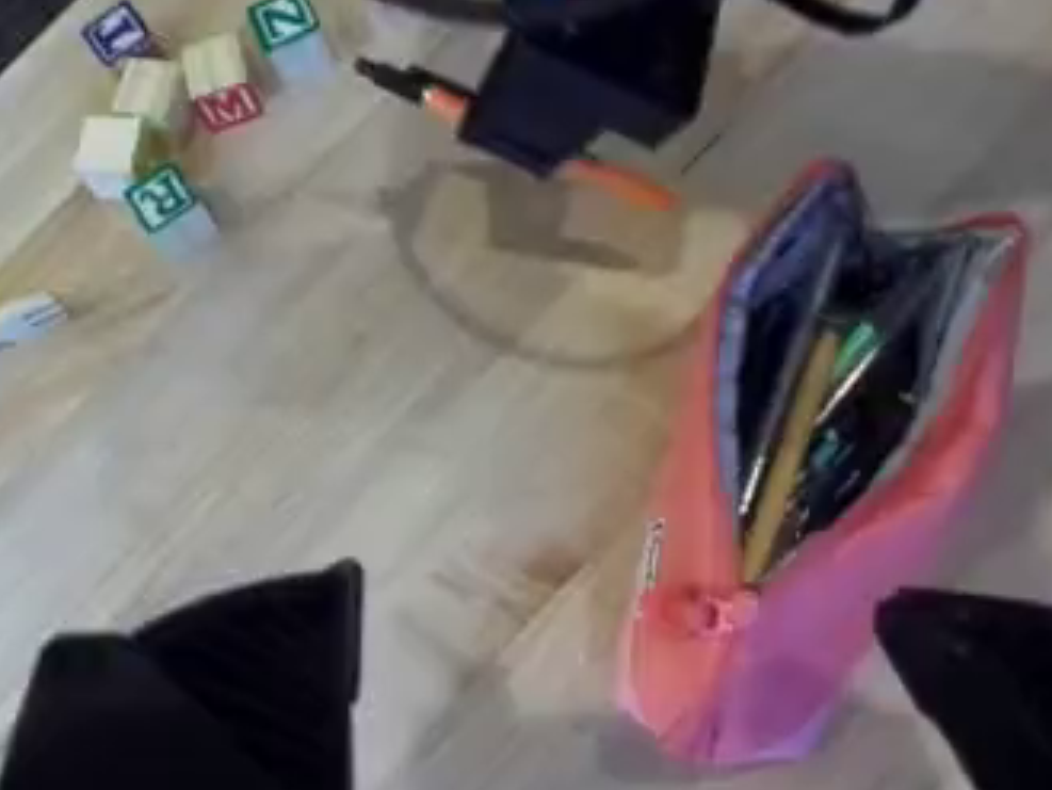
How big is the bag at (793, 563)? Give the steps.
True size ~ 21.6 cm
Edge pixels: (732, 765), (893, 233)
Size in the image = sqrt((893 - 732)**2 + (765 - 233)**2) = 556 px
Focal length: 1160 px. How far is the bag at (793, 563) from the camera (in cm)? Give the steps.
Distance = focal length * true size / size in the image = 1160 * 21.6 / 556 = 45.1 cm
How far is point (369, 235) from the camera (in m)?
0.550
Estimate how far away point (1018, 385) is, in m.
0.468
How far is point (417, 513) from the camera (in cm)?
51.2
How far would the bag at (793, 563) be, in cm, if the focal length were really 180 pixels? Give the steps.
Distance = focal length * true size / size in the image = 180 * 21.6 / 556 = 7.0 cm
